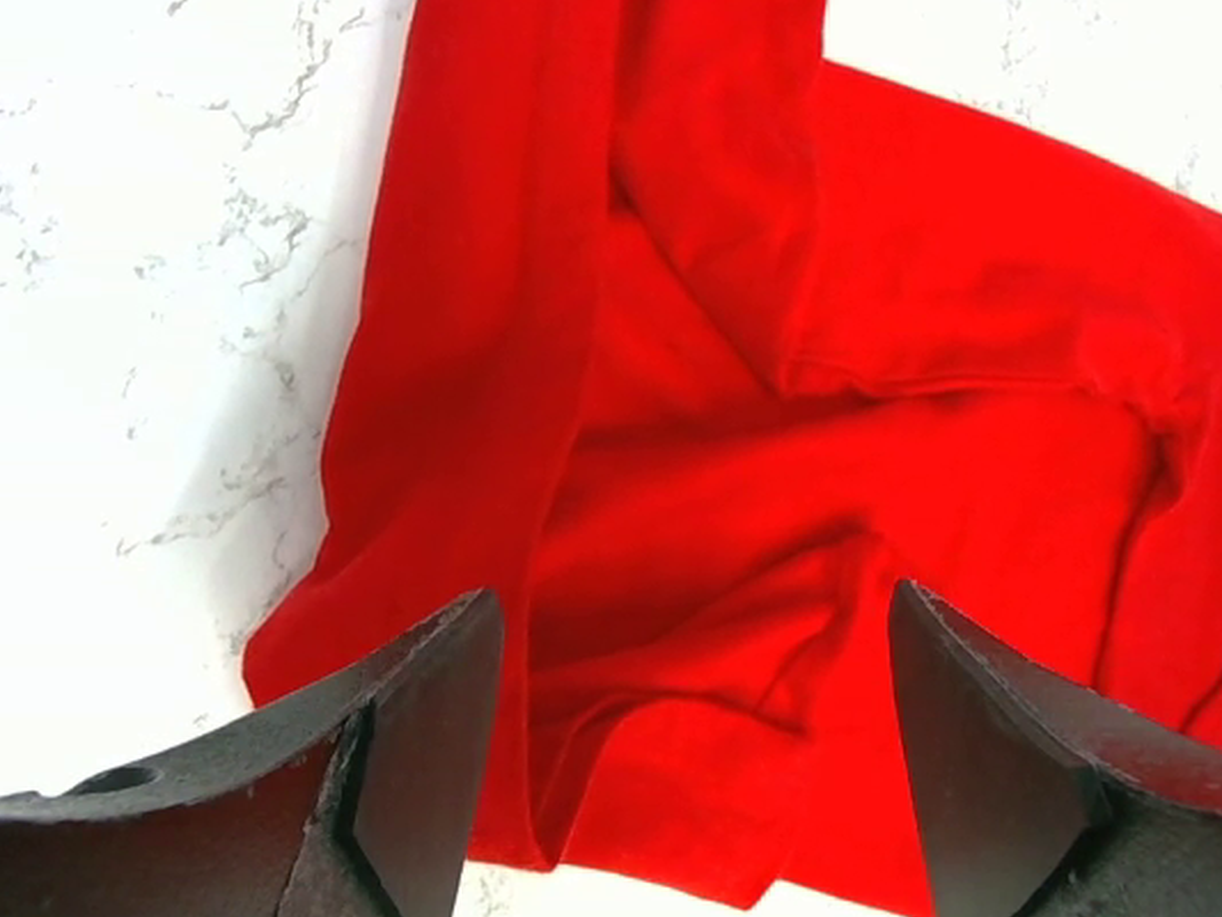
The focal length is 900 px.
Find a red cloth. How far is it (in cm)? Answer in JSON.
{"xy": [746, 335], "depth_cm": 25.3}
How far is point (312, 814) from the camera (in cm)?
7.7
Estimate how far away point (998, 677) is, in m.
0.10
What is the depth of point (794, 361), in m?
0.26
